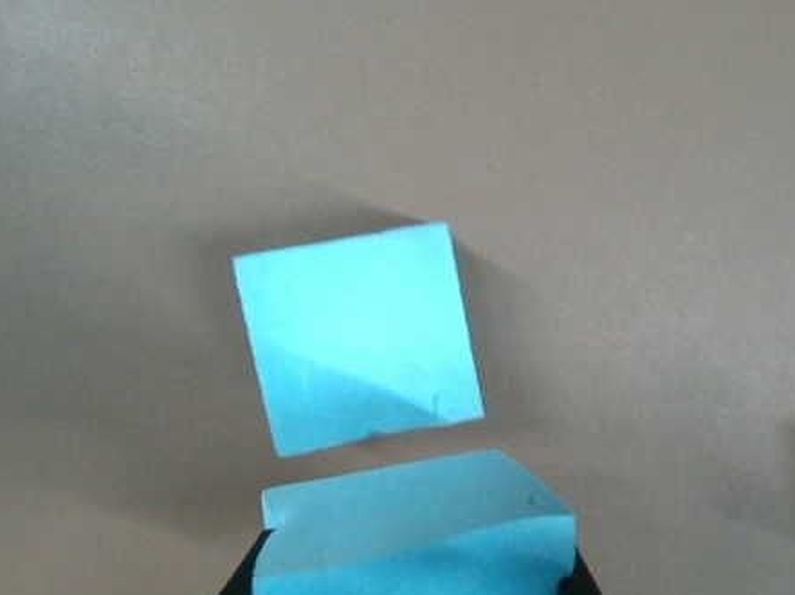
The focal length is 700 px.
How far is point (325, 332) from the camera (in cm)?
20.0
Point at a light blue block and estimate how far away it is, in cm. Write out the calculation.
Pixel: (356, 321)
Opposite edges: (254, 357), (465, 318)
Size in the image = √((465 - 254)² + (357 - 318)²) = 215 px
Physical size ≈ 6.1 cm
Depth = focal length × physical size / size in the image = 700 × 6.1 / 215 = 19.9 cm
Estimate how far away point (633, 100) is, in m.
0.261
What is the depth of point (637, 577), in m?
0.283
